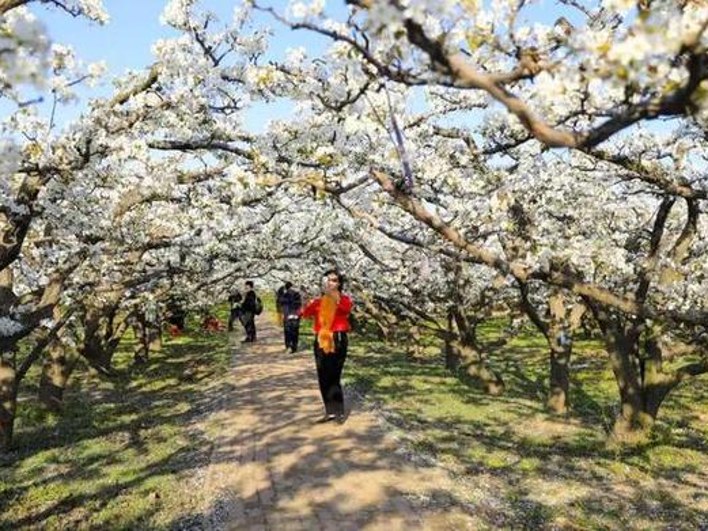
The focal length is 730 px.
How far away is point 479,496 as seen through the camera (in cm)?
894

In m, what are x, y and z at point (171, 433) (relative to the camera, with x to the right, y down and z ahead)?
(-3.31, 3.07, 13.37)

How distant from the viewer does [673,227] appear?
16.3 metres

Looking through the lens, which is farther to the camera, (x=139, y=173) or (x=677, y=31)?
(x=139, y=173)

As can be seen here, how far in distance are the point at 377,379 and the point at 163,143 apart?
37.3ft

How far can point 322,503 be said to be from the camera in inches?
334

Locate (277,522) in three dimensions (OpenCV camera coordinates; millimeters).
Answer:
(-821, 2776, 7891)

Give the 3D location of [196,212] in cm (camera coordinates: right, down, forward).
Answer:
(-272, -91, 1265)

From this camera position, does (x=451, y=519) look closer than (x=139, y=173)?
Yes

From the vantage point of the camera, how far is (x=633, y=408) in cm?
1155

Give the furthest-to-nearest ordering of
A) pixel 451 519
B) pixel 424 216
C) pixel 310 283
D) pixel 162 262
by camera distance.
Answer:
pixel 310 283 > pixel 162 262 > pixel 451 519 > pixel 424 216

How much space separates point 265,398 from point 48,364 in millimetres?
4696

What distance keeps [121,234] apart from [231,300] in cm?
2166

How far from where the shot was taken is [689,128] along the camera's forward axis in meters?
8.18

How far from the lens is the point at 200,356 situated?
89.1 feet

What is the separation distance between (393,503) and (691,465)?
5203 mm

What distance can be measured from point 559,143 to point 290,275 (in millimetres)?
27452

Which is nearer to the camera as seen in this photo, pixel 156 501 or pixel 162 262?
pixel 156 501

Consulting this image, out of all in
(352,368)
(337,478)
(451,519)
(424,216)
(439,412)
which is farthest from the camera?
(352,368)

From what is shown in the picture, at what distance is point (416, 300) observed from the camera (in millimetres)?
22429

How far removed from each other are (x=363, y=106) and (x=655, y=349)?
6927 mm

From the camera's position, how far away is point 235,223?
14.3 metres

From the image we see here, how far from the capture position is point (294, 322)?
82.8 ft
